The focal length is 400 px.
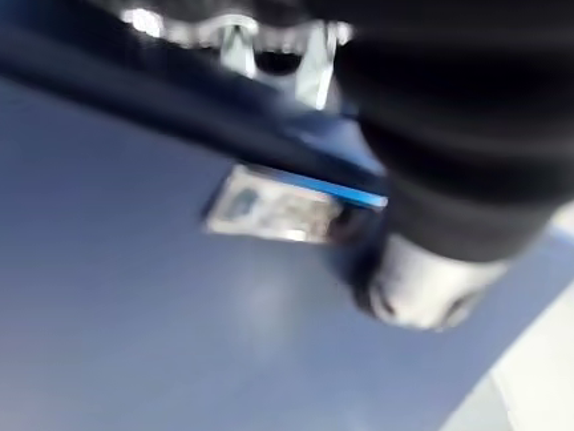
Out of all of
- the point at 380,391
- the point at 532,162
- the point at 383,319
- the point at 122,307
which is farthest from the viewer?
the point at 380,391

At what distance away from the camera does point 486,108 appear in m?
0.053

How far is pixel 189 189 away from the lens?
7.6 cm

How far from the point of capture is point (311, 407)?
128 millimetres

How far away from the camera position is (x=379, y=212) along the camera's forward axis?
0.307 ft

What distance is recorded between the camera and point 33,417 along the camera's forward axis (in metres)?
0.084

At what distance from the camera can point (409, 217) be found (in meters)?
0.073

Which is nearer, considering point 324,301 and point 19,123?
point 19,123

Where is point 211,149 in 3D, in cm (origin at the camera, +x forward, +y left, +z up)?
(7.1, 1.4, 1.2)

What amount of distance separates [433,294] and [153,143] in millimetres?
63

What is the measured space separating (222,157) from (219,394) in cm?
6.8

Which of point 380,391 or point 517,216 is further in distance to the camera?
point 380,391

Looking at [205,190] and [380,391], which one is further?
[380,391]

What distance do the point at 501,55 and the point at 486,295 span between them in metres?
0.106

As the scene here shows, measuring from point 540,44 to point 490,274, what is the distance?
0.046 m

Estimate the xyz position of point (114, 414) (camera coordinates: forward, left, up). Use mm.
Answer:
(94, 42, -49)

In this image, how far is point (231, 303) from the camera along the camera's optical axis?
0.093 meters

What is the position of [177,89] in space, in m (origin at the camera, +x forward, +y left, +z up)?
(0.064, 0.018, 0.020)

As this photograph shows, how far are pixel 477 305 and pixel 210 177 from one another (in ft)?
0.346

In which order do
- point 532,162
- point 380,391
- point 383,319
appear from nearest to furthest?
point 532,162, point 383,319, point 380,391

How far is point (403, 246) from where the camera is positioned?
8.0 cm

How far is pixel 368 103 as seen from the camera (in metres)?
0.064

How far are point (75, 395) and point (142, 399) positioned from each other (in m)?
0.016
